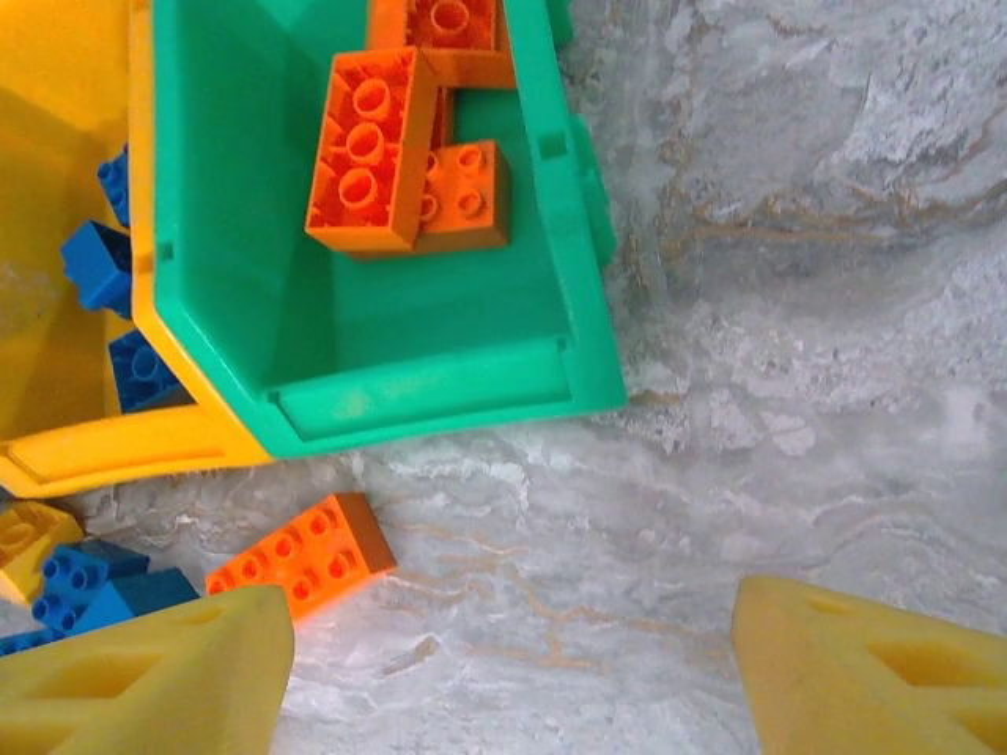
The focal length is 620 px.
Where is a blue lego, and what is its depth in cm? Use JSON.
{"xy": [96, 252], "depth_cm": 24.5}
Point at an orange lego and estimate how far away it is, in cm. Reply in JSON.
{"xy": [331, 551], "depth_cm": 21.1}
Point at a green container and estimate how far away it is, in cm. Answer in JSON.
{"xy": [334, 353], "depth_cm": 23.6}
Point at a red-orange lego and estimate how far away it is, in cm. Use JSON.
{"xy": [463, 38], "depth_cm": 21.1}
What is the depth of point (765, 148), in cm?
20.3
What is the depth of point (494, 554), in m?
0.21
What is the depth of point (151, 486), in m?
0.26
